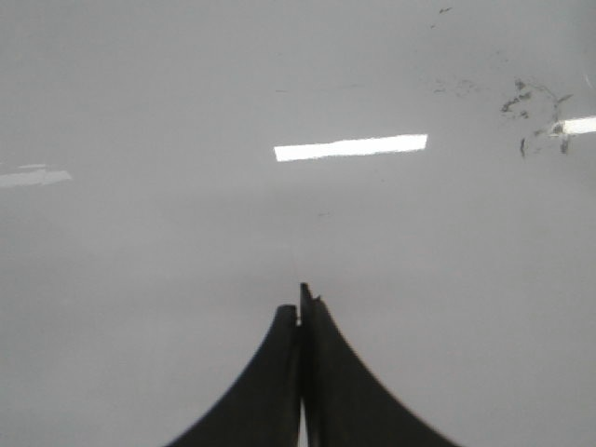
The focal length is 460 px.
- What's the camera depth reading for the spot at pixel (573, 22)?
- Roughly 34.6cm.
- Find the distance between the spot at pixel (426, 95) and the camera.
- Roughly 35.4cm.
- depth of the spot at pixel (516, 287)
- Roughly 36.2cm.
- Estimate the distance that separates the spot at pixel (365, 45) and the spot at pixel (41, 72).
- Roughly 25.8cm.
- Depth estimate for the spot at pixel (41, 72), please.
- Roughly 37.1cm.
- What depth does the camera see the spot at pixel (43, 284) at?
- Roughly 38.2cm.
